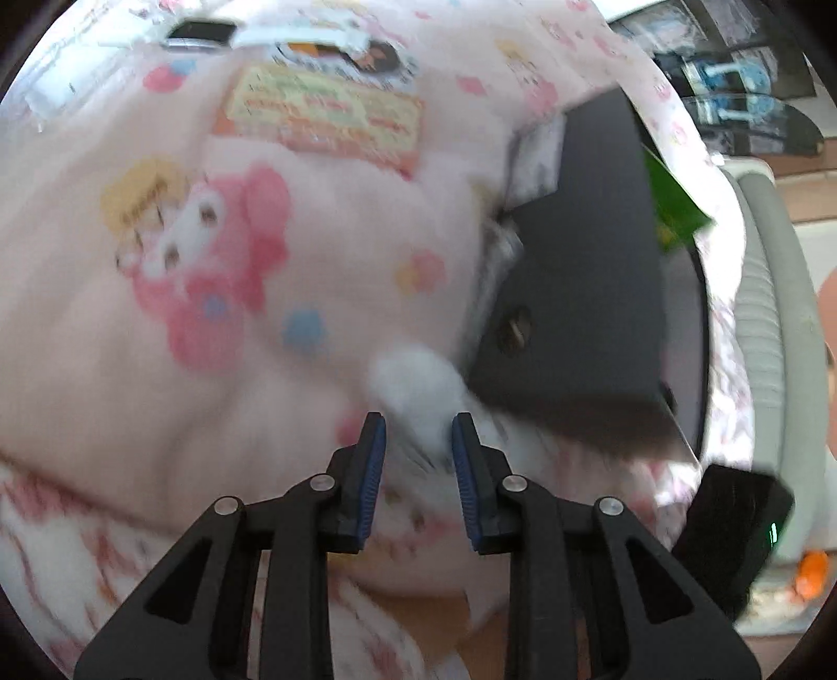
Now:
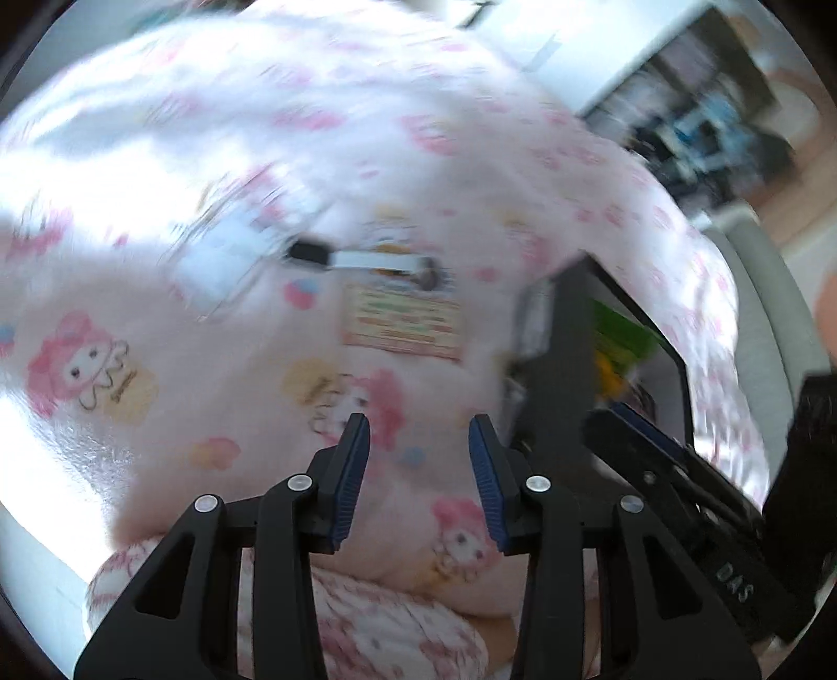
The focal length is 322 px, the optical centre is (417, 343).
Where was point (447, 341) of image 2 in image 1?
[394, 144]
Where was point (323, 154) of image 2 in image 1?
out of view
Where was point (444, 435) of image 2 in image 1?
[369, 292]
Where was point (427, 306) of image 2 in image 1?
[368, 95]
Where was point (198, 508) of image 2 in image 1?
on the gripper
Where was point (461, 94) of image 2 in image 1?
out of view
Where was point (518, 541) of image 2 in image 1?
on the gripper
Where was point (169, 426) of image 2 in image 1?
out of view
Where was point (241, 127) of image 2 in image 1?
out of view
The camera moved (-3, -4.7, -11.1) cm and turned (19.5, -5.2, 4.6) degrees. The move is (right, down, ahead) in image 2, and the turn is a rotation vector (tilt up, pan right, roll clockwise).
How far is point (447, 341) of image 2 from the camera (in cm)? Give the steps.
Same point in image 1: (394, 144)
Lens distortion: too large to triangulate
Depth by eye ≈ 28.4 cm
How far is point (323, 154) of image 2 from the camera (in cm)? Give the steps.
Same point in image 1: out of view, so can't triangulate
Depth by eye ≈ 28.4 cm
